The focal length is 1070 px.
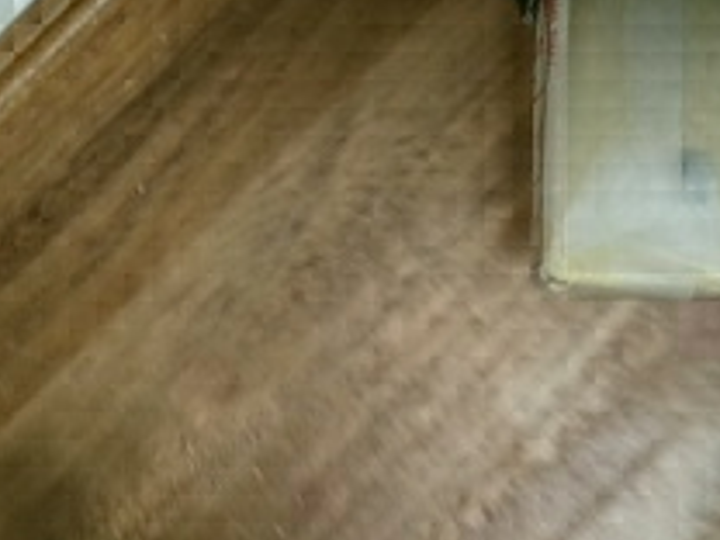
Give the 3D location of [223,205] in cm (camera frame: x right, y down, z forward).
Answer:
(-3.1, -1.4, 24.1)

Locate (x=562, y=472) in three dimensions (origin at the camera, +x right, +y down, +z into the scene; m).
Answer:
(0.043, 0.043, 0.226)

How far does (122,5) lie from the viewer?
24.7 centimetres

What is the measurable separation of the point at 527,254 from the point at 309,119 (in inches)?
2.25

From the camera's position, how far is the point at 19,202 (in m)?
0.250

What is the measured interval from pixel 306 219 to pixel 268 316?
0.023 metres

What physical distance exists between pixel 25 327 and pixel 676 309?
0.474ft

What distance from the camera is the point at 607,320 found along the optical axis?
22.5 centimetres

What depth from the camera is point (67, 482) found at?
246 millimetres

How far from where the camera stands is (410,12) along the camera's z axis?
235 mm

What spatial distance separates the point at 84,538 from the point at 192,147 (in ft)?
0.294

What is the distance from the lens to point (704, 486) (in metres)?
0.221

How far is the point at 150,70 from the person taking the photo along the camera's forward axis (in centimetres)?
24.5

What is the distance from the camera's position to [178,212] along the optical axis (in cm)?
24.3
